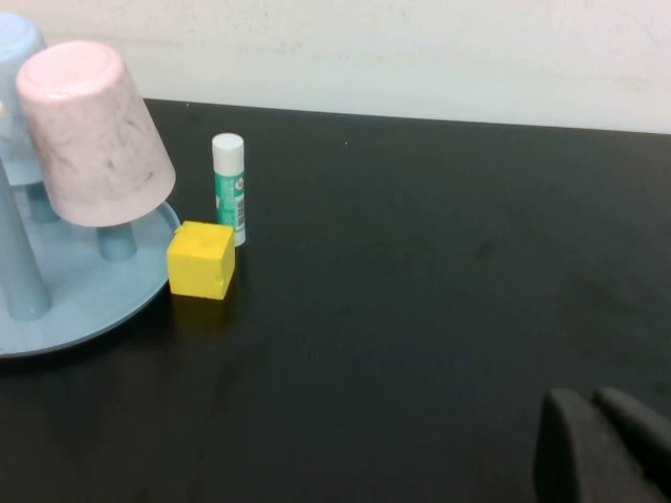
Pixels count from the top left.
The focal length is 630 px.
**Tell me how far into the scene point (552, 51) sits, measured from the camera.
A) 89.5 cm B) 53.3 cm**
B)

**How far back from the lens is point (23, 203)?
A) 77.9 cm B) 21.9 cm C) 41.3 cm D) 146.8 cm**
C)

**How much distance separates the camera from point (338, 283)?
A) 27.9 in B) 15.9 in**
B)

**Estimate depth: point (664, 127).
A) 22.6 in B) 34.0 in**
A)

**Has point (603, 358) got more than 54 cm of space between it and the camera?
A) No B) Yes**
A)

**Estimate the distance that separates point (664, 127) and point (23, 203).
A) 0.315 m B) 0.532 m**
B)

